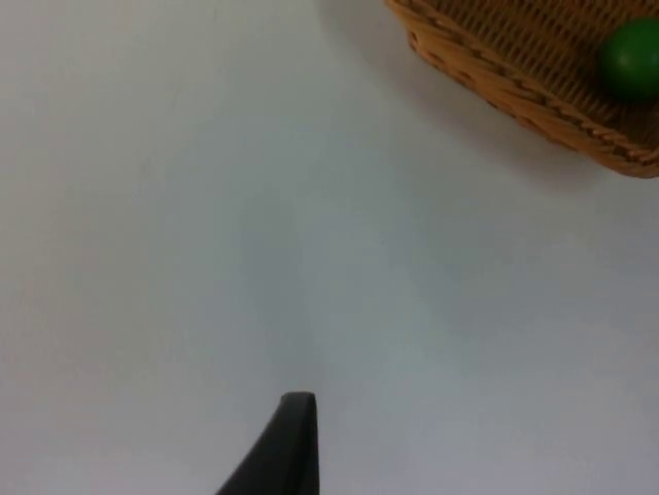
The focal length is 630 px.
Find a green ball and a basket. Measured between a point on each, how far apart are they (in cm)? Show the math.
Green ball: pixel (628, 62), depth ≈ 34.1 cm
Basket: pixel (525, 54), depth ≈ 37.5 cm
Difference across the image ≈ 4.7 cm
Depth difference = 37.5 − 34.1 = 3.4 cm
Distance = √(difference across the image² + depth difference²) = √(4.7² + 3.4²) = 5.8 cm
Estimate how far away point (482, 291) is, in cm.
35.9
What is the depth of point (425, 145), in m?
0.376
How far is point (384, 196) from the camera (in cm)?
36.7
